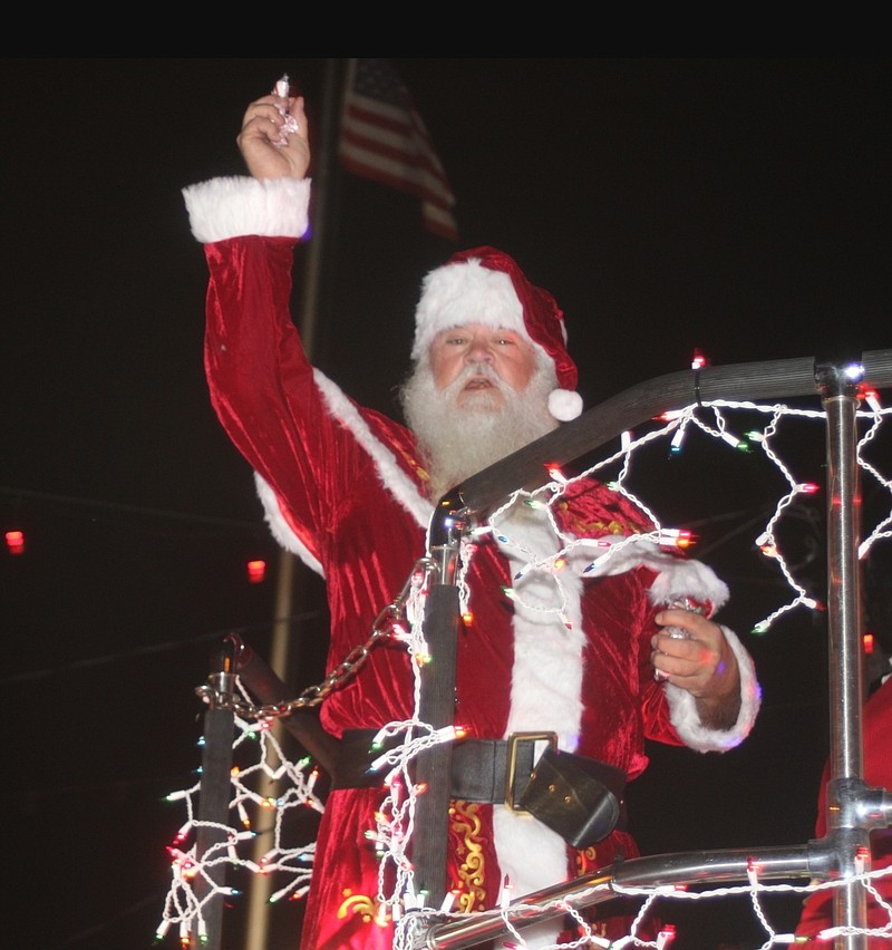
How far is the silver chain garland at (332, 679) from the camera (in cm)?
604.4
